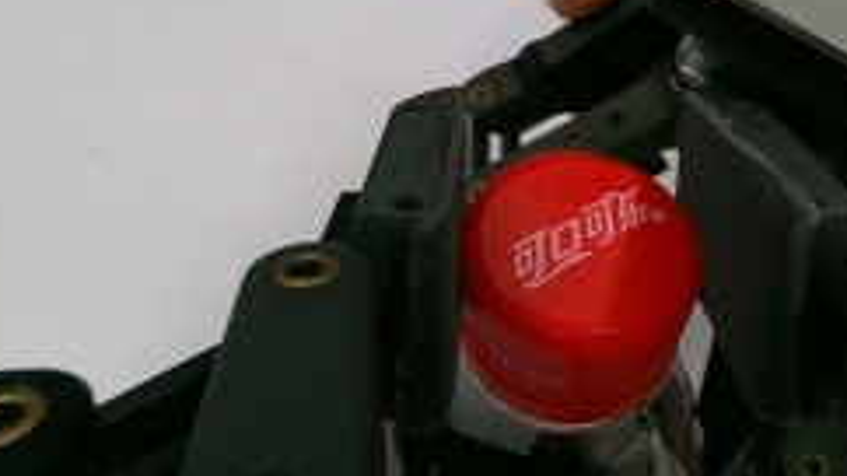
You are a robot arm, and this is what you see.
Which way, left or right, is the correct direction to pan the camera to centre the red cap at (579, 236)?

Right.

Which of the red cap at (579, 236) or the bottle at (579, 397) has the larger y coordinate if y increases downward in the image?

The bottle.

